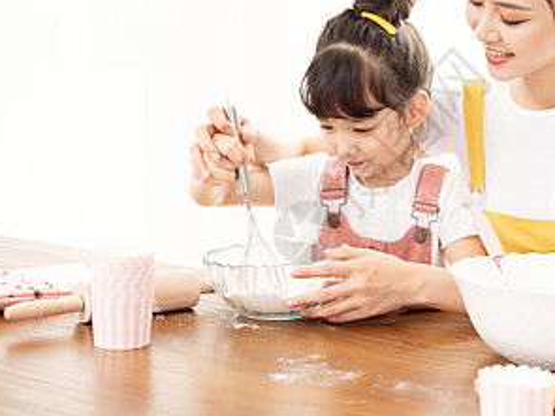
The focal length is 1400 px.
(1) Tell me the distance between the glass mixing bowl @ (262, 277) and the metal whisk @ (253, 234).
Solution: The 3D distance between the glass mixing bowl @ (262, 277) and the metal whisk @ (253, 234) comes to 0.19 m.
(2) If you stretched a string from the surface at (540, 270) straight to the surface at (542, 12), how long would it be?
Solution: The direct distance between the surface at (540, 270) and the surface at (542, 12) works out to 0.47 m.
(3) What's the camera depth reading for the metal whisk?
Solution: Looking through the camera, the metal whisk is about 2.17 m away.
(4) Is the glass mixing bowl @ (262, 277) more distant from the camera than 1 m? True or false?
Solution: True.
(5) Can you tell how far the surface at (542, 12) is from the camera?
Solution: The depth of the surface at (542, 12) is 2.22 m.
